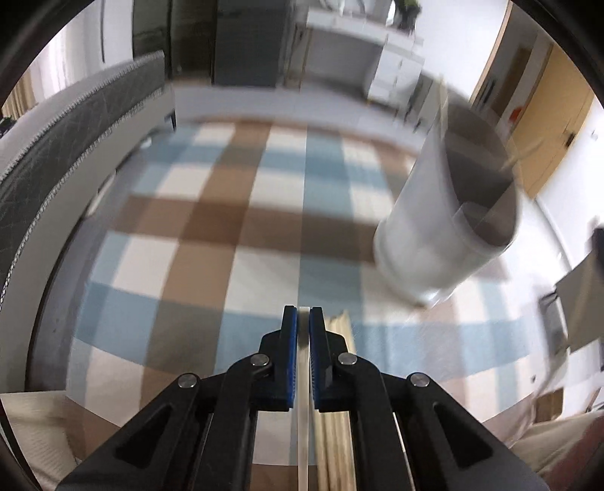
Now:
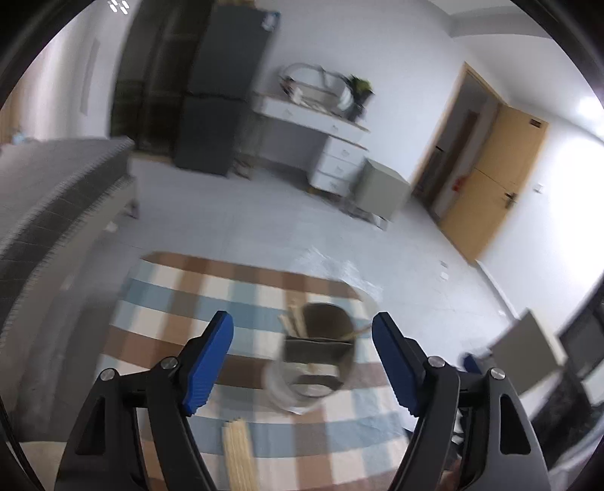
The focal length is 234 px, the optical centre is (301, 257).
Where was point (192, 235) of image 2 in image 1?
hidden
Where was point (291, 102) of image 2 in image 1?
[337, 15]
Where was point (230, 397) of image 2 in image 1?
[321, 280]
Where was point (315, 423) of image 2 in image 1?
[447, 326]
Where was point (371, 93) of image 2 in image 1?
[419, 10]
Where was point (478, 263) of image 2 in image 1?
[537, 198]
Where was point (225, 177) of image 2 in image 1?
[273, 89]
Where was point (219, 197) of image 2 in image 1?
[269, 106]
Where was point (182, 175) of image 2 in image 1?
[225, 93]
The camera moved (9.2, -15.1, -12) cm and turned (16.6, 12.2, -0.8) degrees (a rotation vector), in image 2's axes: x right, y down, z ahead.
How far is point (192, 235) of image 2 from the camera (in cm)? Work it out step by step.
Same point in image 1: hidden, so can't triangulate
Depth: about 110.2 cm
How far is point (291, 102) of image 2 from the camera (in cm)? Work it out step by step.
Same point in image 1: (337, 15)
Lens distortion: too large to triangulate
Depth: about 142.6 cm
